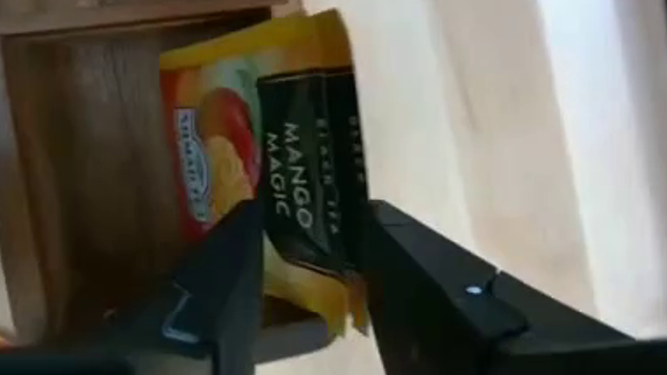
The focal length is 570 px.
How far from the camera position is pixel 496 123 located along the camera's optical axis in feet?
0.70

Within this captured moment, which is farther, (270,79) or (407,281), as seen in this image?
(270,79)

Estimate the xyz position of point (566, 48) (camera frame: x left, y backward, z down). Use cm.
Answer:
(-8.5, -21.8, -5.2)

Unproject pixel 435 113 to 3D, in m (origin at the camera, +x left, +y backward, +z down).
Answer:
(-0.035, -0.206, -0.027)

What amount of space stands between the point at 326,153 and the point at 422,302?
0.04 metres

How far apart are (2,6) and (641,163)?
235mm

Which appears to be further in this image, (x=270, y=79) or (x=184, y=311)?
(x=270, y=79)

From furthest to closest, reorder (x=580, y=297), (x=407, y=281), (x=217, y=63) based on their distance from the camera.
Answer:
(x=580, y=297)
(x=217, y=63)
(x=407, y=281)

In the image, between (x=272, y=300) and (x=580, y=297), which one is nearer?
(x=272, y=300)

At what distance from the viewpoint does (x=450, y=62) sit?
20.4 centimetres

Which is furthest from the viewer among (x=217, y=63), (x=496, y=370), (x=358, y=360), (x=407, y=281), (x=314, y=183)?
(x=358, y=360)

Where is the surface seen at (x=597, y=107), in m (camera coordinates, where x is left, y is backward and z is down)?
(-0.099, -0.226, -0.031)

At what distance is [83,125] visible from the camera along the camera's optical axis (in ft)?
0.55

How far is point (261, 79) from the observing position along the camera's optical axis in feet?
0.41

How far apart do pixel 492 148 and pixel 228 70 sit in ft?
0.38

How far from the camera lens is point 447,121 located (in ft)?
0.68

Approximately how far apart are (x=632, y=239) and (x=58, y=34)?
222 mm

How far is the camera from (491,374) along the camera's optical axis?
65 mm

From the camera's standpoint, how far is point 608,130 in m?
0.23

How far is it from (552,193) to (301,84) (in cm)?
14.2

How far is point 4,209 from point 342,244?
0.08m

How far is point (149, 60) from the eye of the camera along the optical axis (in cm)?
16.9

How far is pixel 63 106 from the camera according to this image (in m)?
0.16
